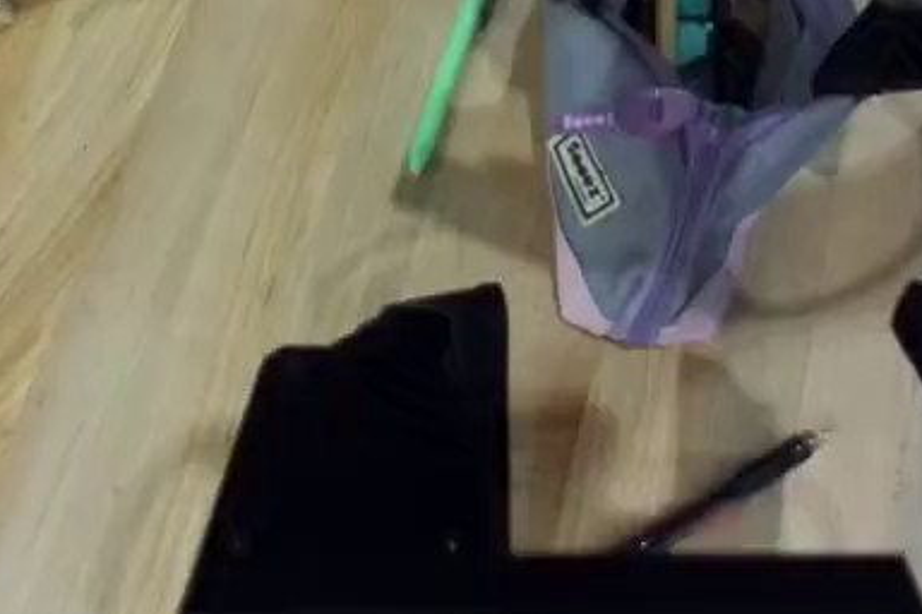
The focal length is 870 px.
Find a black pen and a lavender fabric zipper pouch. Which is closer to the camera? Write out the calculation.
Black pen: pixel (764, 468), depth ≈ 36.8 cm
Lavender fabric zipper pouch: pixel (673, 161), depth ≈ 31.8 cm
Comparison: 31.8 < 36.8
Closer: lavender fabric zipper pouch
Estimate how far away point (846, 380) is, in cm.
38.6
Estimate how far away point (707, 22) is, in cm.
39.4
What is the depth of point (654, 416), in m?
0.377
